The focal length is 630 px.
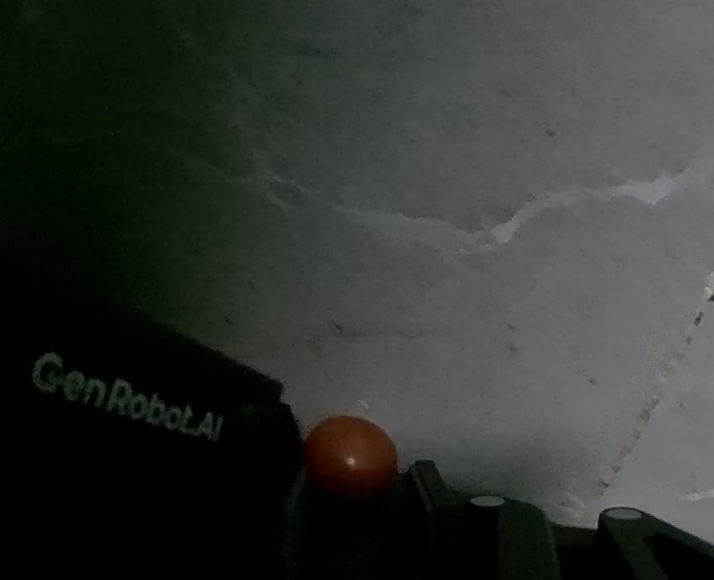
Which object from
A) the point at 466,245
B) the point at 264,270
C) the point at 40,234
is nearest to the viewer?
the point at 466,245

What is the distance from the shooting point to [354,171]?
126 millimetres

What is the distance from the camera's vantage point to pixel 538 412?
143 millimetres

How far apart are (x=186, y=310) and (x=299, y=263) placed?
0.040 meters

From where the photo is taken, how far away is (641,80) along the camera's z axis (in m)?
0.096

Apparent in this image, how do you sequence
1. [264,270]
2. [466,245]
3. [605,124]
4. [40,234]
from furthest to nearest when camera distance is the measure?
[40,234] > [264,270] > [466,245] > [605,124]

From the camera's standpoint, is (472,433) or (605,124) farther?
(472,433)

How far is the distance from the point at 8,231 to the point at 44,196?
0.087ft

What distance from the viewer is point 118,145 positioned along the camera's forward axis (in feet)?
0.468

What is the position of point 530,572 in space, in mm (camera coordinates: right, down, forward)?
(24, 39, 80)

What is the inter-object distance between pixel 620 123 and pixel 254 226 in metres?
0.082

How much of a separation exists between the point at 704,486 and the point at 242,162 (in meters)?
0.135

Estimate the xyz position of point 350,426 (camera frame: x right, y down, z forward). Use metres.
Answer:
(-0.002, 0.035, 0.160)

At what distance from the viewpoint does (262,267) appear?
149mm

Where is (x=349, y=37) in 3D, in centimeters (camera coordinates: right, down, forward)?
(-0.1, -4.7, 11.0)

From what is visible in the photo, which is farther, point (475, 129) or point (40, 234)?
point (40, 234)

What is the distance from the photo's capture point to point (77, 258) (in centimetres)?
17.0

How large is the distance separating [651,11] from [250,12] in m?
0.073

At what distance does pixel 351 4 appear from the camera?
10.6 centimetres

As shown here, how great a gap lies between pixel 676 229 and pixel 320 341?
88 millimetres

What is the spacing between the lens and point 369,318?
14.6cm

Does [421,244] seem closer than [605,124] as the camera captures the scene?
No

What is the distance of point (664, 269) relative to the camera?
113 mm
